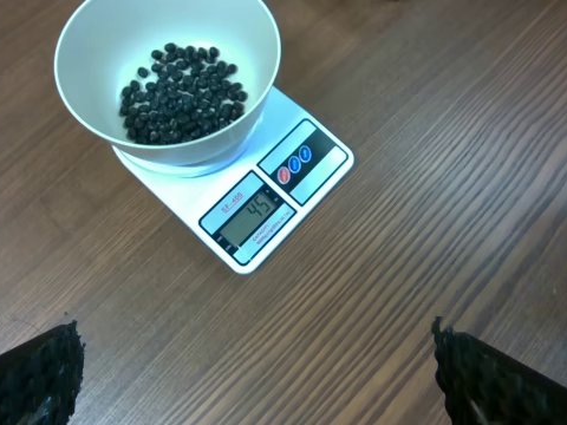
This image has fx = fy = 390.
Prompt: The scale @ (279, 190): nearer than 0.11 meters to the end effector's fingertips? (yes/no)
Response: No.

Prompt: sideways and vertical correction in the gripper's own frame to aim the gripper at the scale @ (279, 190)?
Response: Right: 0.009 meters, then down: 0.058 meters.

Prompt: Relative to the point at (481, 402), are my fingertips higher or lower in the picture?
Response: Higher.

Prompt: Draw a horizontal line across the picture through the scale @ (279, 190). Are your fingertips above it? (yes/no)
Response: No.

